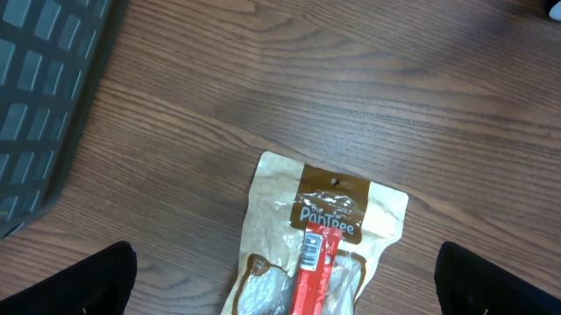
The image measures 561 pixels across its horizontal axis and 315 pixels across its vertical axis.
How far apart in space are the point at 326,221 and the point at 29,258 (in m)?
0.308

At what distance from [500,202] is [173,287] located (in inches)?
13.74

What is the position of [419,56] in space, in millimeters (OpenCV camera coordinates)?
(139, -103, 285)

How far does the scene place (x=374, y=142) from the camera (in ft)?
0.944

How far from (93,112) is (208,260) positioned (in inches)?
7.51

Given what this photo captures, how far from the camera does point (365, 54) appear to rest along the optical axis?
11.22 inches

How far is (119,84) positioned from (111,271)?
0.843 feet

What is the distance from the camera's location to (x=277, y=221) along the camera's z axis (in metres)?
0.266

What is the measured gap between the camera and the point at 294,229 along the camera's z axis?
0.262 m

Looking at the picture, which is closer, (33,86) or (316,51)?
(33,86)

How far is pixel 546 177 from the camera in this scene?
11.38 inches

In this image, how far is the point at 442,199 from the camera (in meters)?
0.290

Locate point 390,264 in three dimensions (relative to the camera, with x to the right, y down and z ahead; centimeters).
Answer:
(11.2, 10.9, 29.2)

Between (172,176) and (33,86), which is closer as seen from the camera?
(33,86)

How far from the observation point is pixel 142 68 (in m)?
0.285

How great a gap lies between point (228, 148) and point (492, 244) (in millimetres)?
289

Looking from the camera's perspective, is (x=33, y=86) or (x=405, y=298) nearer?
(x=33, y=86)

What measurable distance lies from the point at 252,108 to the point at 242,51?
5.9 cm

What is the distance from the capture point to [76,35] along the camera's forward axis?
21.8cm

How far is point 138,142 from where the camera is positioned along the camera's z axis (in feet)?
0.944

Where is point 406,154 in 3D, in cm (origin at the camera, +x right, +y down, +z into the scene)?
(12.6, -0.4, 28.8)
